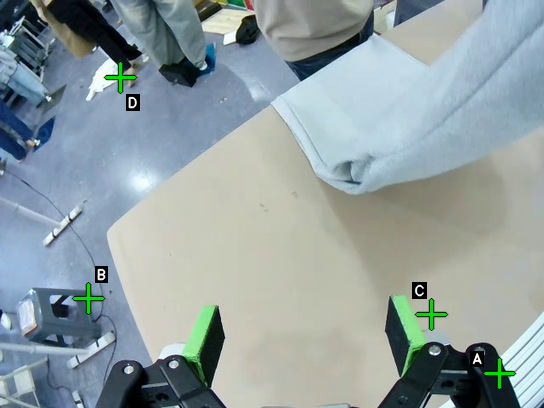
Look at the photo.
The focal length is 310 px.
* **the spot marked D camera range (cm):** 224.8
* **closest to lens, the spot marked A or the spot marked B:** spot marked A
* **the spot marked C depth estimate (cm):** 37.6
